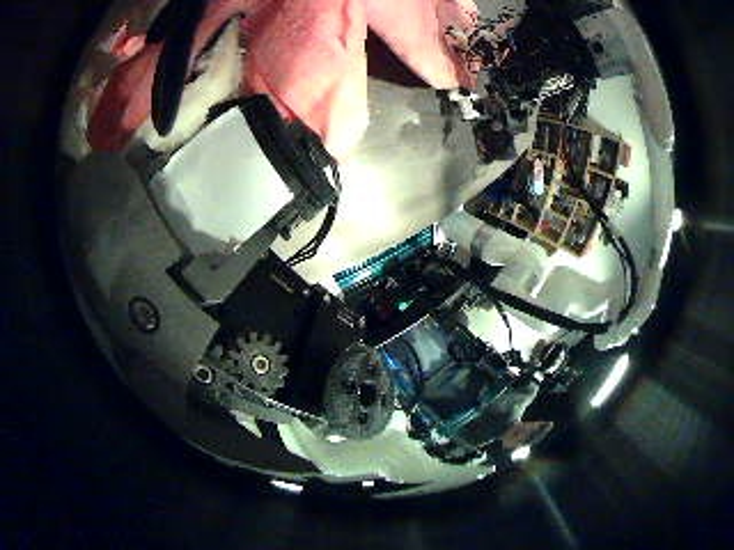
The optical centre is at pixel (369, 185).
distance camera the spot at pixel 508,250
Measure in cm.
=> 32.6 cm.
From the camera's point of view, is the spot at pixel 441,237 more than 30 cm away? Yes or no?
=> Yes.
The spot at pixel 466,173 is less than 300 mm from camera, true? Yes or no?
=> No.
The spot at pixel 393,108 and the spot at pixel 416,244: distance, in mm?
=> 407 mm.
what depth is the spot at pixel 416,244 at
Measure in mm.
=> 497 mm.
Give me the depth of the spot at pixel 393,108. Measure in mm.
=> 223 mm.
